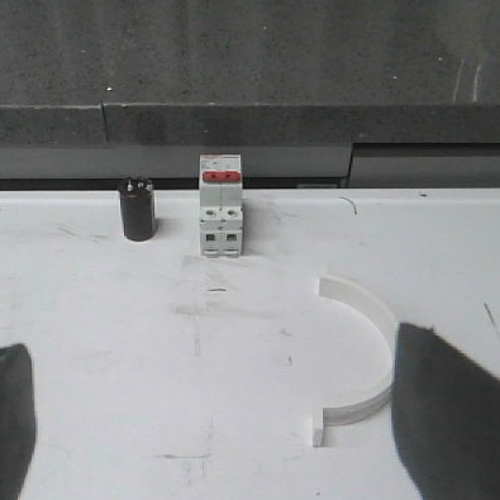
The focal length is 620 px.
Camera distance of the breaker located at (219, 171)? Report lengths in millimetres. 507 mm
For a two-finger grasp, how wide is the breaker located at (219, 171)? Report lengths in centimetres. 3.5 cm
